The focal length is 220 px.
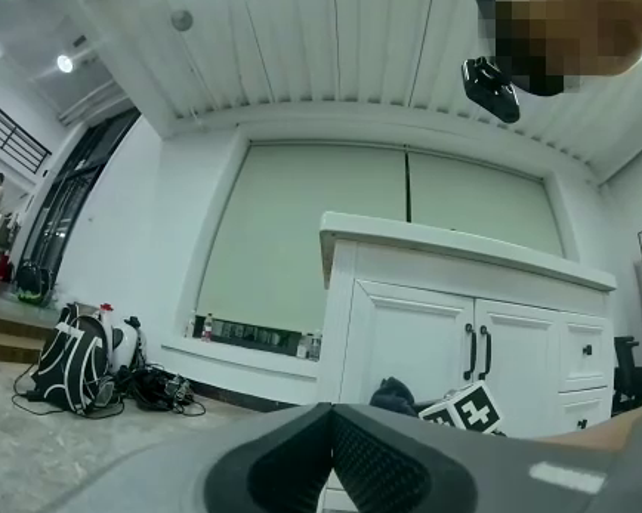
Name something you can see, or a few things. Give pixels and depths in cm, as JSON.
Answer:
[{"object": "doors", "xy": [413, 337], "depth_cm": 40.8}]

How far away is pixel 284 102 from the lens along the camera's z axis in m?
2.231

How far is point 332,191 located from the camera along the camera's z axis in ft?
6.576

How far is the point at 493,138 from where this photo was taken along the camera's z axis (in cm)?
191.0

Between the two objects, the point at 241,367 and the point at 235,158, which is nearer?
the point at 241,367

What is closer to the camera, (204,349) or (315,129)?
(204,349)

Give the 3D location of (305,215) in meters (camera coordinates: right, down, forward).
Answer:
(-0.132, -0.357, 1.925)

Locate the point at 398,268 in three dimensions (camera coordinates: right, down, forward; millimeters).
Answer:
(167, 23, 465)

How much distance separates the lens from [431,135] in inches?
79.37

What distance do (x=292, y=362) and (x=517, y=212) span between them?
2465 mm

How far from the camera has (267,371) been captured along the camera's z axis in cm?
130.8

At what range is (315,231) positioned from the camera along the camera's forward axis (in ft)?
6.067

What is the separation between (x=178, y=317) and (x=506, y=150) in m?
3.432

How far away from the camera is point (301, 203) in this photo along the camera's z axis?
1.981m

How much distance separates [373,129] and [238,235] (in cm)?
165.0

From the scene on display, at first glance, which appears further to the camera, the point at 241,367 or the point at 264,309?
the point at 264,309

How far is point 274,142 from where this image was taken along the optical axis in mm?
2355

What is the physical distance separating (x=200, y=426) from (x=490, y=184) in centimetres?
302.5
